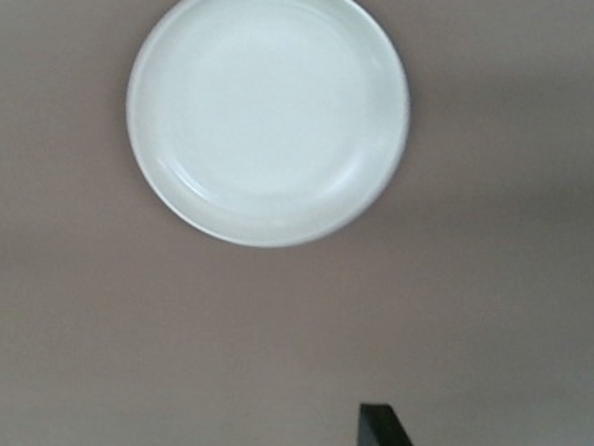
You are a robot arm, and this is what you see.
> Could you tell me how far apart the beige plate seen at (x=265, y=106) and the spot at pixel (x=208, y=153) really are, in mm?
About 56 mm
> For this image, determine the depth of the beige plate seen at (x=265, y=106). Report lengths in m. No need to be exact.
About 0.48 m
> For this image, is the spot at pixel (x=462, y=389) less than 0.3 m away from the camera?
No
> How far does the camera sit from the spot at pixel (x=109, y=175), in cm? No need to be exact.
About 49 cm
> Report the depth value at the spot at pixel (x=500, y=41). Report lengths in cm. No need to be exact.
About 47 cm
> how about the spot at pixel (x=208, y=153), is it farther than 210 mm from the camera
Yes
